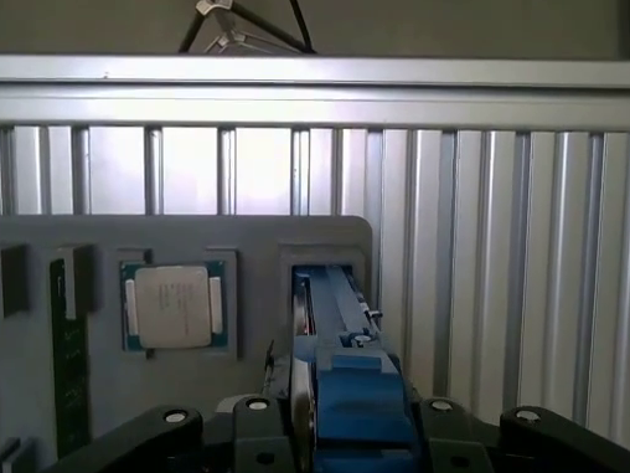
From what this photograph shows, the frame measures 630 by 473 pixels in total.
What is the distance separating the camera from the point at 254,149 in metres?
0.261

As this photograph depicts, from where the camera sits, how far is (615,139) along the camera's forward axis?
273mm

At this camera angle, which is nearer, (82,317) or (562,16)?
(82,317)

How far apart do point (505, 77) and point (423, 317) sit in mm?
136

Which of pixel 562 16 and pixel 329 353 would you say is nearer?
pixel 329 353

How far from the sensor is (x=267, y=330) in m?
0.261

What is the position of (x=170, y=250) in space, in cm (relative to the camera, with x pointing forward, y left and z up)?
(25.2, 7.5, -0.7)

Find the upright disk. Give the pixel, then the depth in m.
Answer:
[332, 299], 0.190 m

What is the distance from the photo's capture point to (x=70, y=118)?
0.253 metres

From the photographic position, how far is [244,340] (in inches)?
10.25

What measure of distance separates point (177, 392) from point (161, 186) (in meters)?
0.111

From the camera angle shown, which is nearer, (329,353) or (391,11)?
(329,353)

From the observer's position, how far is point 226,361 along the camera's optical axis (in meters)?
0.261

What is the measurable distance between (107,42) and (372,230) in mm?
961

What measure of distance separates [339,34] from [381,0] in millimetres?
114

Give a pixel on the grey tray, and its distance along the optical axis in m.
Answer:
(257,237), 0.257 m

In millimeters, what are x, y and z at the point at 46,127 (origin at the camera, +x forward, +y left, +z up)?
(255, 144, 59)

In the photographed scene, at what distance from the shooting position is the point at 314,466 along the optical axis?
109 mm

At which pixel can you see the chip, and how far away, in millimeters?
[173,304], 244 millimeters

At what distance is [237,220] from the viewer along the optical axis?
25.6cm
